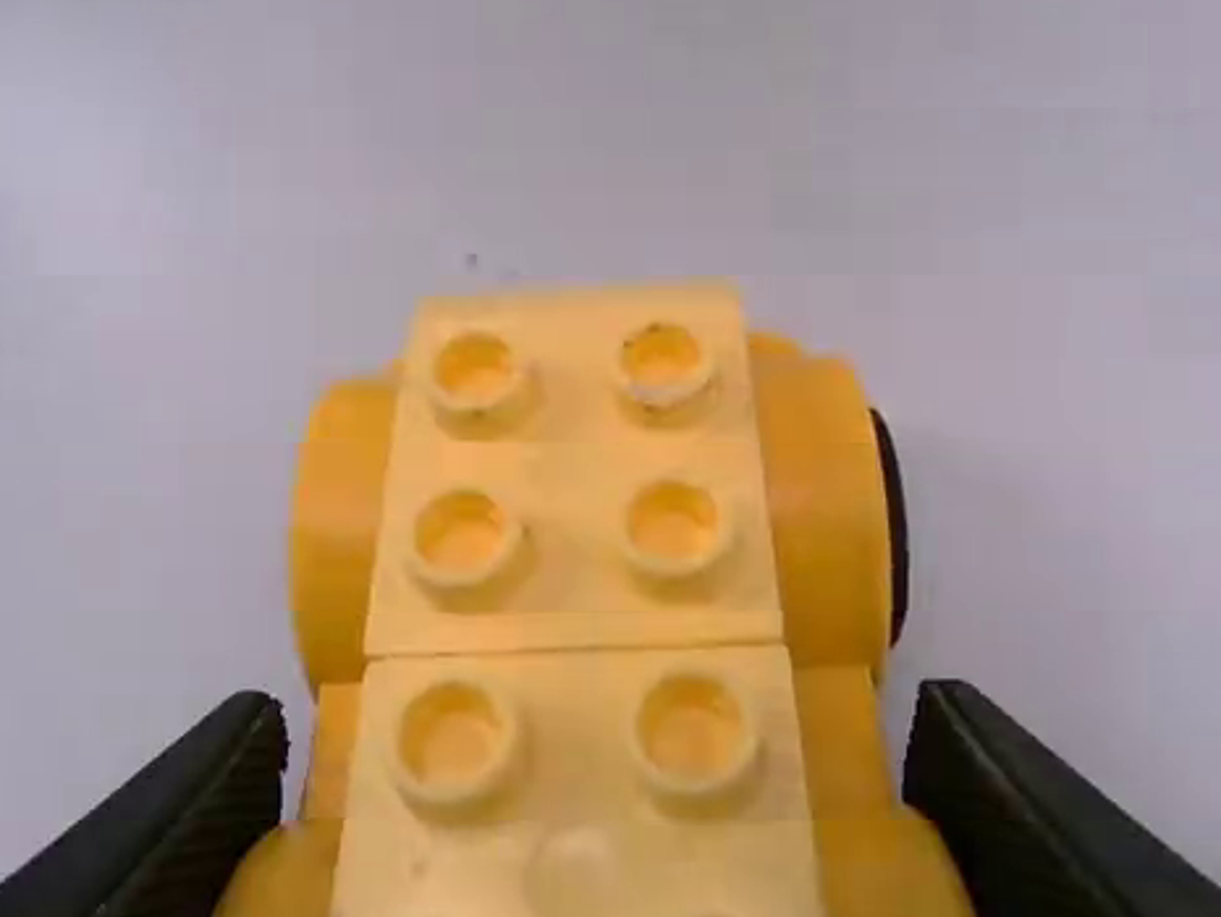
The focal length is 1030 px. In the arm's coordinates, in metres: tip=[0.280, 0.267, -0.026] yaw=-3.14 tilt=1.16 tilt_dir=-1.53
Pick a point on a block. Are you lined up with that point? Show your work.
Block: pixel (582, 818)
Going straight down, the gripper lands at: (613, 747)
Gap right in the picture: about 0.000 m
Gap up in the picture: about -0.013 m
Picture right, in the arm's axes = (cos(yaw), sin(yaw)) = (cos(-3.14), sin(-3.14)) = (-1.000, -0.002)
Picture up, in the arm's axes = (-sin(yaw), cos(yaw)) = (0.002, -1.000)
Move = gap right * picture right + gap up * picture up = 0.000 * (-1.000, -0.002) + (-0.013) * (0.002, -1.000) = (0.000, 0.013) m
Target = tip + move = (0.280, 0.267) + (0.000, 0.013) = (0.280, 0.280) m
Distance to move = sqrt(0.000^2 + 0.013^2) = 0.013 m
Lined up (within 0.02 m)? 0.013 < 0.02, so yes
